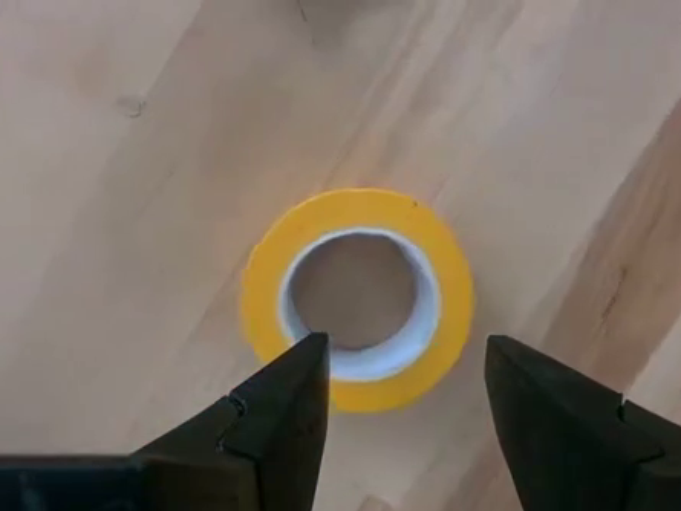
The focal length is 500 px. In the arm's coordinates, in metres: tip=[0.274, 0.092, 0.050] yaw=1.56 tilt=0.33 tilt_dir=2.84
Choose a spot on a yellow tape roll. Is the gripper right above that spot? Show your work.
Yellow tape roll: at (358, 299)
Spot straight below the gripper: (381, 333)
Gap right in the picture ≈ -0.007 m
Gap up in the picture ≈ 0.011 m
Picture right, in the arm's axes = (cos(yaw), sin(yaw)) = (cos(1.56), sin(1.56)) = (0.011, 1.000)
Picture up, in the arm's axes = (-sin(yaw), cos(yaw)) = (-1.000, 0.011)
Move = gap right × picture right + gap up × picture up = -0.007 × (0.011, 1.000) + 0.011 × (-1.000, 0.011) = (-0.011, -0.007) m
Goal = tip + move = (0.274, 0.092) + (-0.011, -0.007) = (0.263, 0.085) m
Length of the move = √((-0.011)² + (-0.007)²) = 0.013 m
Lined up (within 0.02 m)? 0.013 < 0.02, so yes
